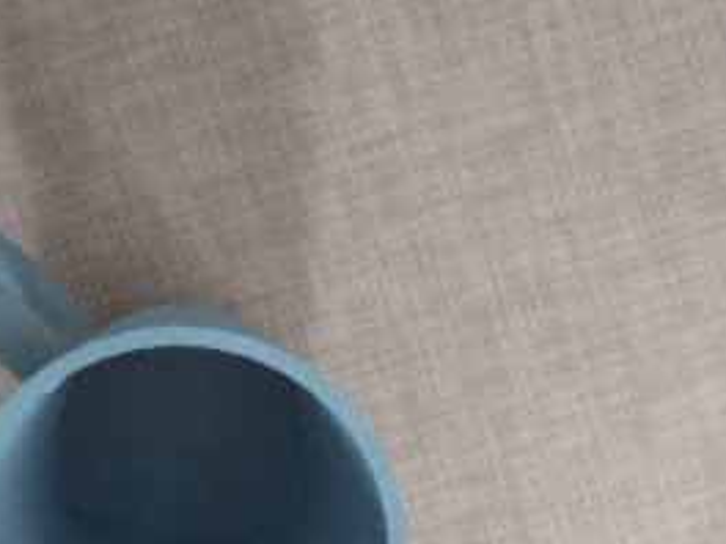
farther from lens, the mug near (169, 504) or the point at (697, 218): The point at (697, 218).
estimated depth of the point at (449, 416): 25.1 centimetres.
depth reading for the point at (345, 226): 24.5 centimetres.
